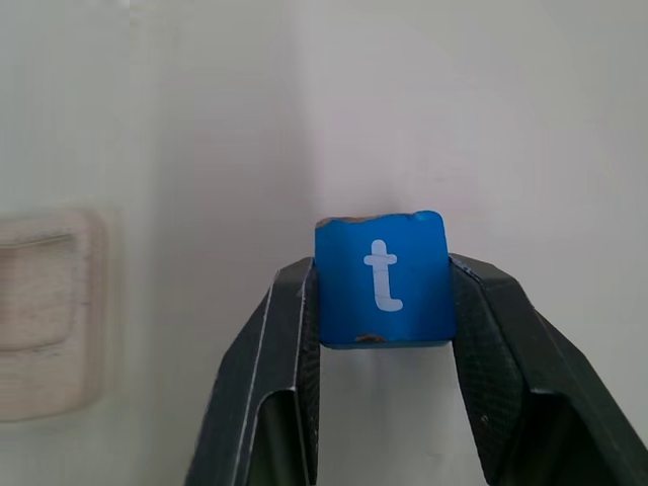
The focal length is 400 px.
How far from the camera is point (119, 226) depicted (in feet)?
0.38

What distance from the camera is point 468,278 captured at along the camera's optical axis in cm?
8.2

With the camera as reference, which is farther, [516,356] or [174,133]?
[174,133]

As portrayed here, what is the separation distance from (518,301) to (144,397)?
0.09m

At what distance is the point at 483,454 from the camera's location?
7.2cm

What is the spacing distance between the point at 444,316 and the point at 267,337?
0.140 feet

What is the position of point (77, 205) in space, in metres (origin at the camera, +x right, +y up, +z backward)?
(-0.072, 0.011, -0.117)

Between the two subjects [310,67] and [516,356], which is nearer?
[516,356]

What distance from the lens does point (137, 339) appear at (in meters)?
0.10

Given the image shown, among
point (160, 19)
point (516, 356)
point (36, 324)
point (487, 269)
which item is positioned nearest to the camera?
point (516, 356)

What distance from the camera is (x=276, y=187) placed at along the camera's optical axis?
11.4 cm

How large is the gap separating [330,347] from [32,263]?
0.288 feet

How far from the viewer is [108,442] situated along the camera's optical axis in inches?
3.87

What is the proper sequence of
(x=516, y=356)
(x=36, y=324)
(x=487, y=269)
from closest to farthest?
(x=516, y=356) < (x=487, y=269) < (x=36, y=324)

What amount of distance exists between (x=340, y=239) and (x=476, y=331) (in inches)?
1.51

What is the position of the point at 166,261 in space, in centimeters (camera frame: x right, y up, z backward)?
(-4.3, -0.5, -11.1)

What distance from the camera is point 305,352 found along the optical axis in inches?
2.65

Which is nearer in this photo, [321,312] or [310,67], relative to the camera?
[321,312]

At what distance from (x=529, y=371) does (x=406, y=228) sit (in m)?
0.04

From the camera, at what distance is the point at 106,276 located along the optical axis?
11.1cm

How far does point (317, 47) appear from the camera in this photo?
0.13m

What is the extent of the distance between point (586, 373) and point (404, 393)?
0.123 feet

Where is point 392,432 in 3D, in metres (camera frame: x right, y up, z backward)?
(0.016, -0.041, -0.086)
